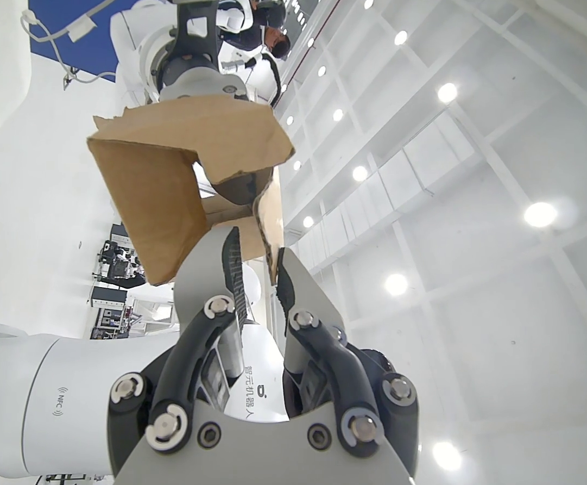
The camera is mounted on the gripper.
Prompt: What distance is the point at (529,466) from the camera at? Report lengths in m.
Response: Seen from the camera, the point at (529,466) lies at a depth of 2.928 m.

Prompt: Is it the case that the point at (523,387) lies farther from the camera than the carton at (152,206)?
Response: Yes.

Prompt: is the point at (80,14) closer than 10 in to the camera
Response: No.

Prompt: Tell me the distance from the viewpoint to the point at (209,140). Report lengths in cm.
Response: In camera coordinates, the point at (209,140) has a depth of 11.0 cm.

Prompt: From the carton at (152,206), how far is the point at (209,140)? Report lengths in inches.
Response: The distance separating the carton at (152,206) and the point at (209,140) is roughly 1.7 in.

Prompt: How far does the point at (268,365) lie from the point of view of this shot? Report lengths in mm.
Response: The camera is separated from the point at (268,365) by 475 mm.

